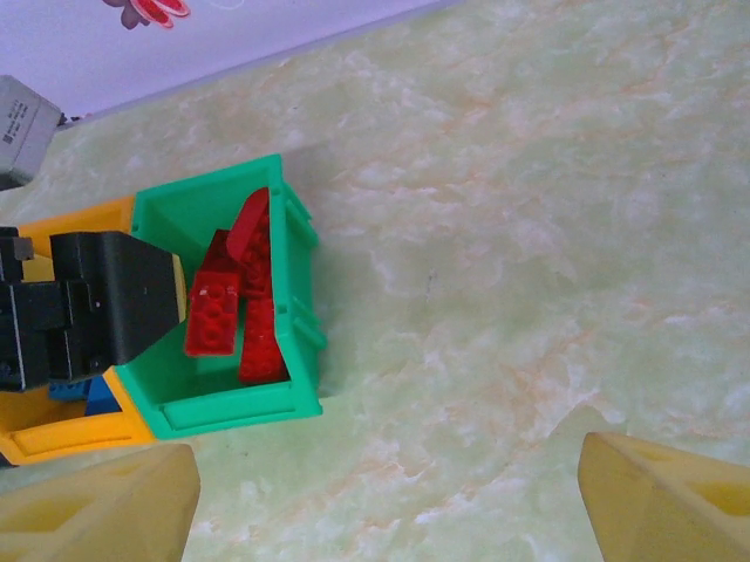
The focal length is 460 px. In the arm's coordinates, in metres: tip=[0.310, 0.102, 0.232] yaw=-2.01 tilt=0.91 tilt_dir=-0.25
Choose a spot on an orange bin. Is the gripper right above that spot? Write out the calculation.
Orange bin: at (70, 434)
Spot straight below the gripper: (474, 488)
Offset right in the image ≈ -0.276 m
Offset up in the image ≈ 0.039 m
Image right, in the arm's axes = (cos(yaw), sin(yaw)) = (cos(-2.01), sin(-2.01)) = (-0.425, -0.905)
Image up, in the arm's axes = (-sin(yaw), cos(yaw)) = (0.905, -0.425)
Move = offset right × image right + offset up × image up = -0.276 × (-0.425, -0.905) + 0.039 × (0.905, -0.425) = (0.153, 0.233) m
Goal = tip + move = (0.310, 0.102) + (0.153, 0.233) = (0.463, 0.335) m
Distance to move = √(0.153² + 0.233²) = 0.279 m
Lined up (within 0.02 m)? 0.279 ≥ 0.02, so no
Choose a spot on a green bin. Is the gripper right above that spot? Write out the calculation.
Green bin: at (236, 410)
Spot straight below the gripper: (474, 488)
Offset right in the image ≈ -0.148 m
Offset up in the image ≈ 0.050 m
Image right, in the arm's axes = (cos(yaw), sin(yaw)) = (cos(-2.01), sin(-2.01)) = (-0.425, -0.905)
Image up, in the arm's axes = (-sin(yaw), cos(yaw)) = (0.905, -0.425)
Move = offset right × image right + offset up × image up = -0.148 × (-0.425, -0.905) + 0.050 × (0.905, -0.425) = (0.108, 0.113) m
Goal = tip + move = (0.310, 0.102) + (0.108, 0.113) = (0.418, 0.215) m
Distance to move = √(0.108² + 0.113²) = 0.156 m
Lined up (within 0.02 m)? 0.156 ≥ 0.02, so no
